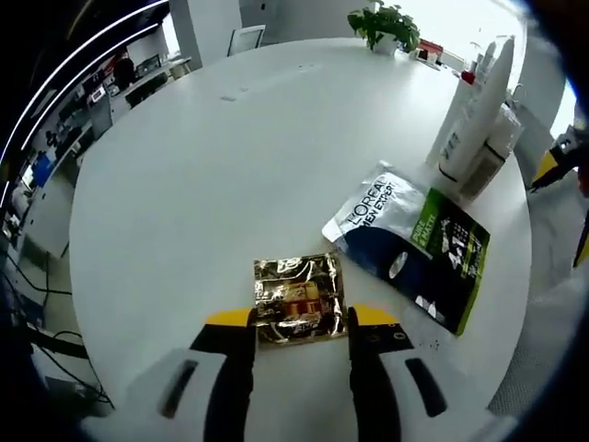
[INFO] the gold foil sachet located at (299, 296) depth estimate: 12.3 centimeters
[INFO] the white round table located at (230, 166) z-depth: 20.2 centimeters
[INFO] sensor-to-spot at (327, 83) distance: 32.1 centimeters
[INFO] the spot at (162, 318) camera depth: 12.1 centimeters
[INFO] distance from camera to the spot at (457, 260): 12.8 centimeters
